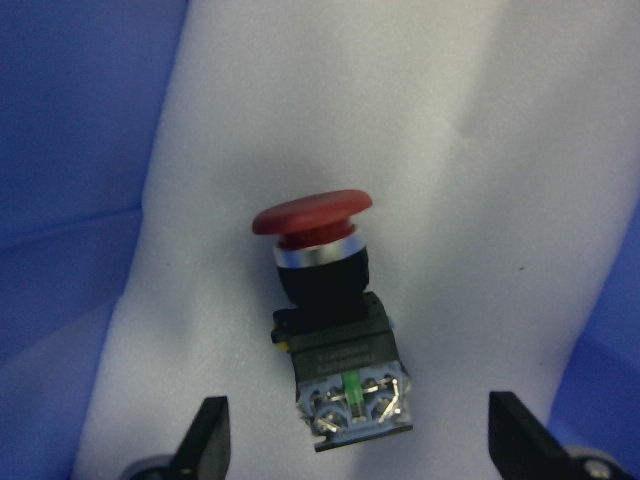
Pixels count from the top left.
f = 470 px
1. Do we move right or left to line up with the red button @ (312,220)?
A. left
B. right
A
